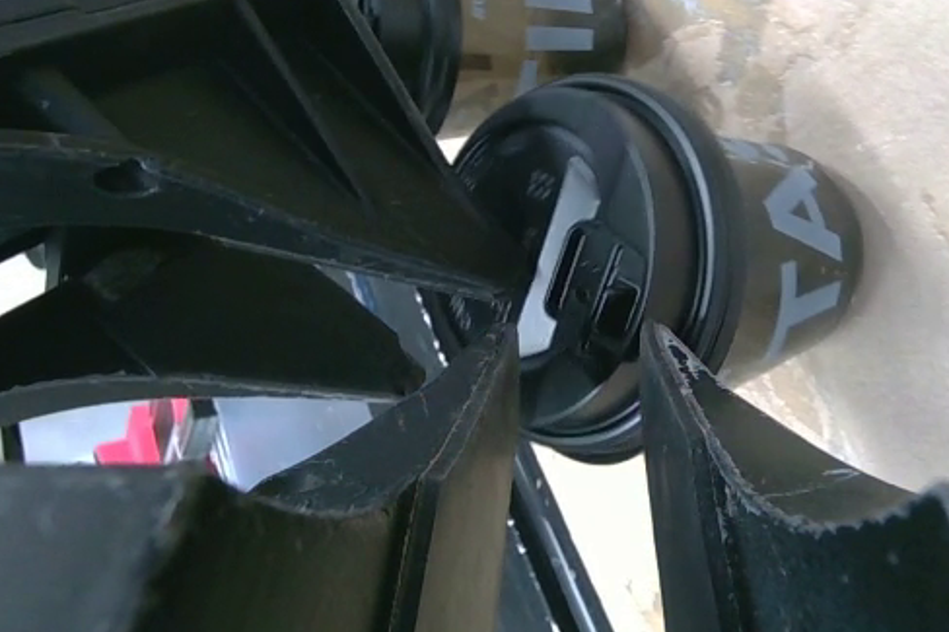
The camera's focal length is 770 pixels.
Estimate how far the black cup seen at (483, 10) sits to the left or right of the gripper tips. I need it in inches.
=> left: 1.2 in
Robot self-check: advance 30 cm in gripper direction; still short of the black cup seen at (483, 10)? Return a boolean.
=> false
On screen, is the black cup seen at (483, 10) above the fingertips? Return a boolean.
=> true
